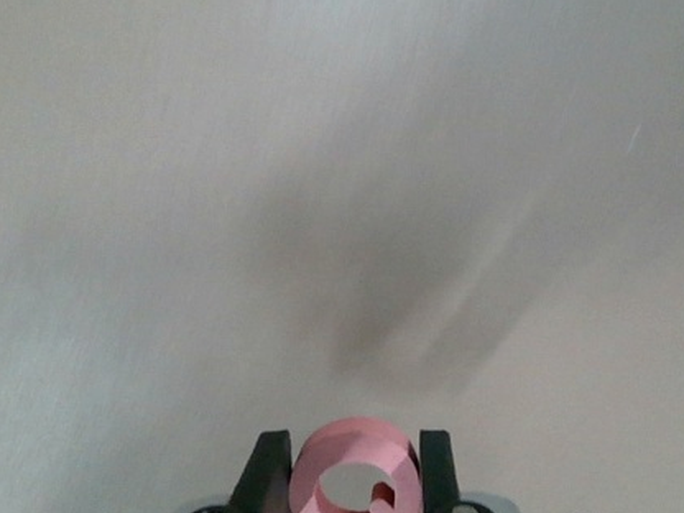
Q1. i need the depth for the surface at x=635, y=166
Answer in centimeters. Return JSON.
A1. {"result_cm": 19.1}

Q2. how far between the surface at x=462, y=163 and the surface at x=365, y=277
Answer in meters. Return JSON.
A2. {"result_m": 0.045}

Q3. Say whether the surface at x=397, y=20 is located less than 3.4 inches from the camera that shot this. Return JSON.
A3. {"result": false}

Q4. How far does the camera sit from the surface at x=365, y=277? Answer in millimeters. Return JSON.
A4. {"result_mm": 195}

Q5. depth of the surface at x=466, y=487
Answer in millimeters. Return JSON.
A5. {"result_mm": 212}

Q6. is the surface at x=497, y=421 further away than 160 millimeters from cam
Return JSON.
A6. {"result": true}

